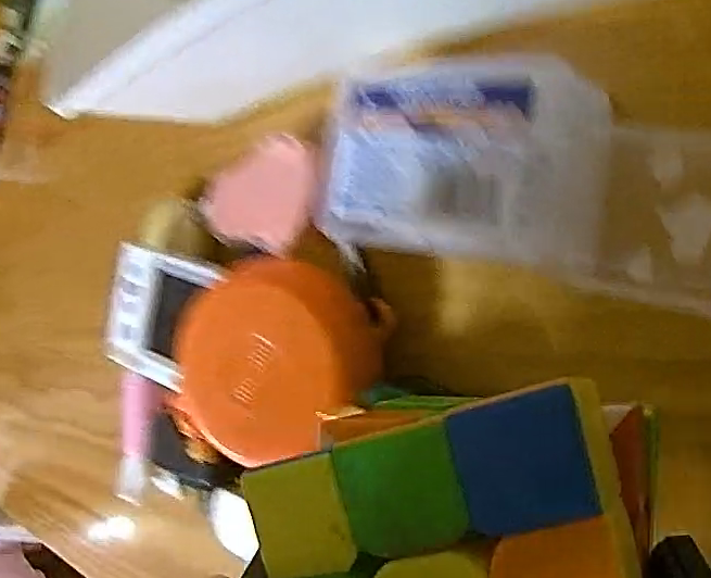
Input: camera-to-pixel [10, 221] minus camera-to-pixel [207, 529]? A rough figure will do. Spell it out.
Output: Eleven inches
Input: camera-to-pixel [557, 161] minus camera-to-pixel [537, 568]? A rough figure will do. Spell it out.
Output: Three inches
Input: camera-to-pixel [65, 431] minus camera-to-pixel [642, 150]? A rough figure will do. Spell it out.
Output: Ten inches
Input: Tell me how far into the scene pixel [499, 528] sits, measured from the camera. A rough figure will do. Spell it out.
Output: Three inches
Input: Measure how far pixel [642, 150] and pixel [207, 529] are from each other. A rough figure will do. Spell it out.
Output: Ten inches
